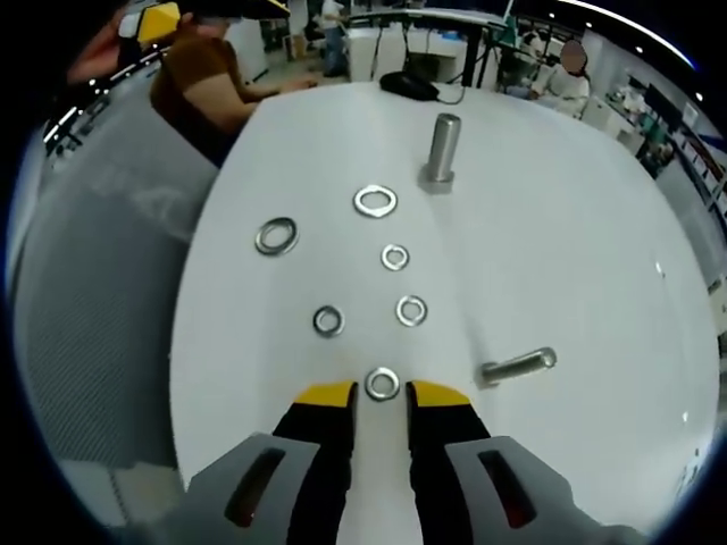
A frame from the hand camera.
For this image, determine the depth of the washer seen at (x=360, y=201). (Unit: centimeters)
Its depth is about 18.6 centimeters.
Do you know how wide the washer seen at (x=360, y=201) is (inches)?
About 1.4 inches, judging by the image.
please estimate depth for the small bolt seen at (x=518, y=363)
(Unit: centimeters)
The camera is 8.5 centimeters from the small bolt seen at (x=518, y=363).
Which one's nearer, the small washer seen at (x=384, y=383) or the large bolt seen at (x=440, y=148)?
I'd say the small washer.
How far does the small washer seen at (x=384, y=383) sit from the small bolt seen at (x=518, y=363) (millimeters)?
They're about 71 millimeters apart.
